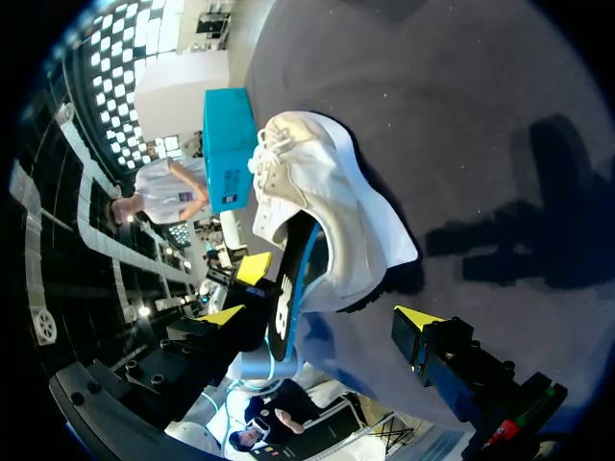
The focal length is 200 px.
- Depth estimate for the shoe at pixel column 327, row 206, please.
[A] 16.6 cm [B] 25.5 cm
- A
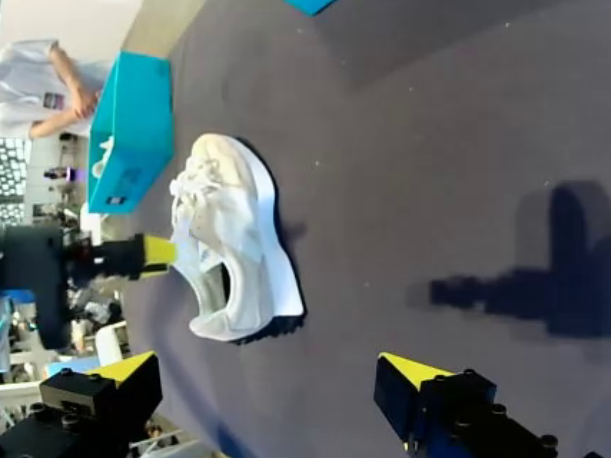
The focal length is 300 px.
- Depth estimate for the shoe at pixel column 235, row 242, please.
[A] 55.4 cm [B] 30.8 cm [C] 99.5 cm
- B
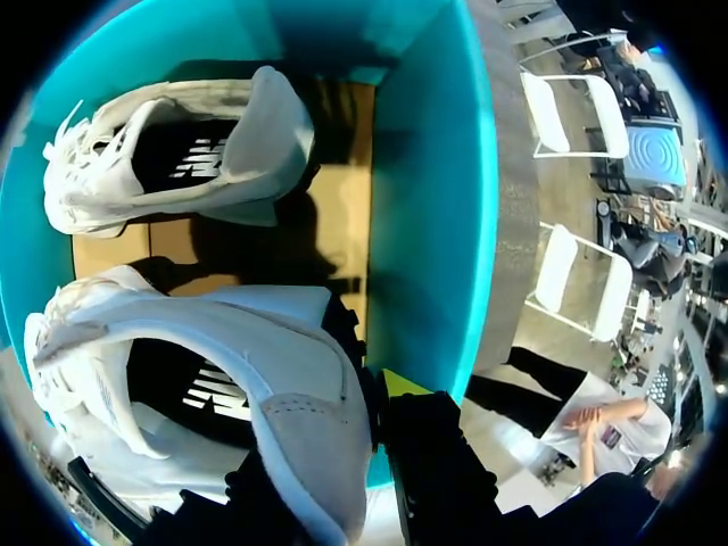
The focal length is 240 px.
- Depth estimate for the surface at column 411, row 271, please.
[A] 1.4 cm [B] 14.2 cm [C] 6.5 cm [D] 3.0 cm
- B
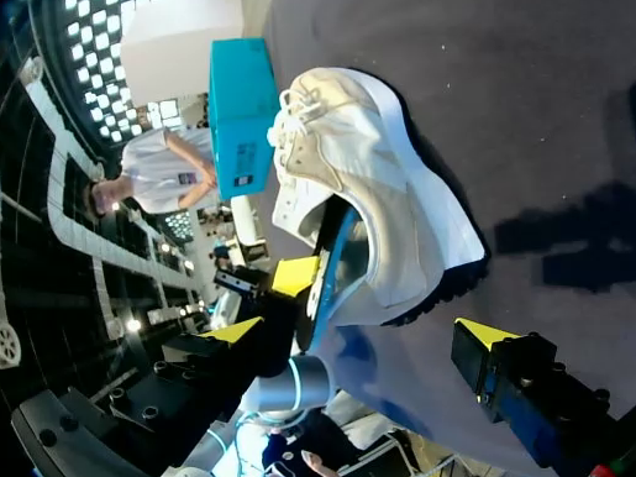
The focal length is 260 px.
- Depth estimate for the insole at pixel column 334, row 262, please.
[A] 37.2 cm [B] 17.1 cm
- B
